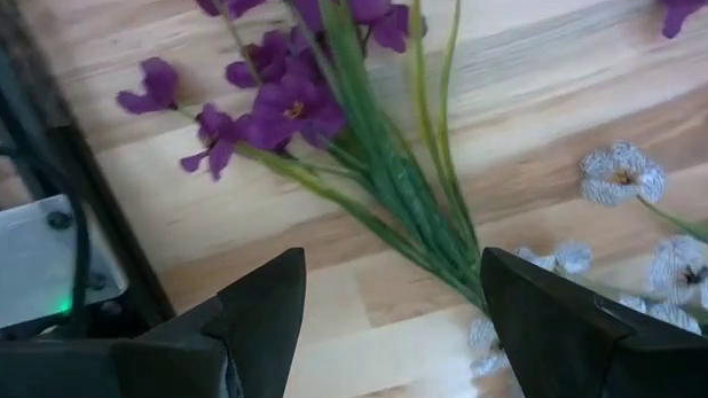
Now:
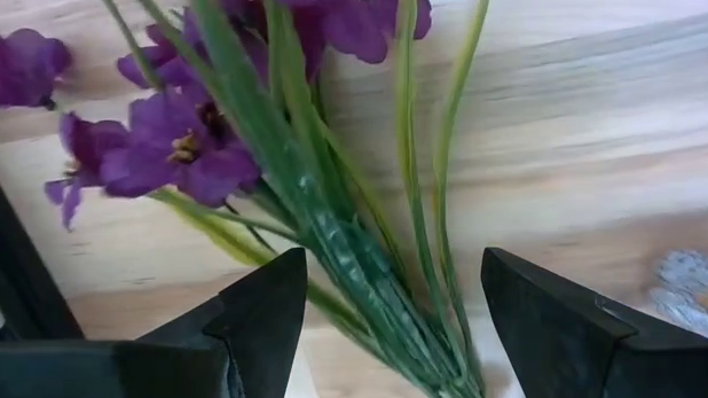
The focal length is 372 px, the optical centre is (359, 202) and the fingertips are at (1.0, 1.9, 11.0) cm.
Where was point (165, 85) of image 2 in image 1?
[270, 80]
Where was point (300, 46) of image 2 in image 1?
[359, 47]
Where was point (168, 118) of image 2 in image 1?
[282, 96]
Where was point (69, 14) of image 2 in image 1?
[177, 45]
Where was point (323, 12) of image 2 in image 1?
[371, 24]
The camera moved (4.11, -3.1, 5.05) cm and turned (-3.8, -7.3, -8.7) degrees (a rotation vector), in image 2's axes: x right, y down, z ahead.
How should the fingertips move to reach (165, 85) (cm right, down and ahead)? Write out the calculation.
Match in image 1: (270, 80)
Lens distortion: small
Corrected for the turn = (270, 80) rotated by (3.8, 7.3, 8.7) degrees = (338, 46)
Shift in x = 338 - 165 = 173 px
Pixels from centre = 338 - 359 = -21 px
Depth = (focal length × move right - pixels from centre × move ahead) / shift = (372 × 4.11 - (-21) × 5.05) / 173 = (1528.92 - (-106.05)) / 173 = 1634.97 / 173 = 9.5 cm
Right of the camera = (x - centre x) × depth / focal length = (165 - 359) × 9.5 / 372 = -5.0 cm
Down from the camera = (y - centre y) × depth / focal length = (85 - 202) × 9.5 / 372 = -3.0 cm
Offset = (right, down, depth) - fingertips = (-5.0, -3.0, 9.5) - (1.0, 1.9, 11.0) = (-6.0, -4.9, -1.5) cm
If I closed now, would that point be between the fingertips? no
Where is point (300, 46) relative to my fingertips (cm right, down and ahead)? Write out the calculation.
Match in image 1: (359, 47)
Lens distortion: small
Corrected for the turn = (359, 47) rotated by (3.8, 7.3, 8.7) degrees = (434, 21)
Shift in x = 434 - 300 = 134 px
Pixels from centre = 434 - 359 = 75 px
Depth = (focal length × move right - pixels from centre × move ahead) / shift = (372 × 4.11 - 75 × 5.05) / 134 = (1528.92 - 378.75) / 134 = 1150.17 / 134 = 8.6 cm
Right of the camera = (x - centre x) × depth / focal length = (300 - 359) × 8.6 / 372 = -1.4 cm
Down from the camera = (y - centre y) × depth / focal length = (46 - 202) × 8.6 / 372 = -3.6 cm
Offset = (right, down, depth) - fingertips = (-1.4, -3.6, 8.6) - (1.0, 1.9, 11.0) = (-2.4, -5.5, -2.4) cm
If I closed now, would that point be between the fingertips? no
